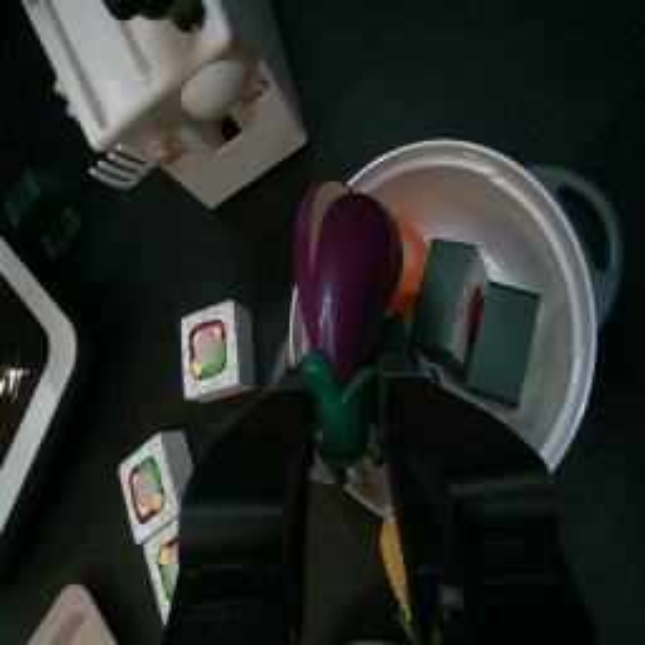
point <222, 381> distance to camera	8.5 inches
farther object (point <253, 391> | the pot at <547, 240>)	Point <253, 391>
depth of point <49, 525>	10.5 inches
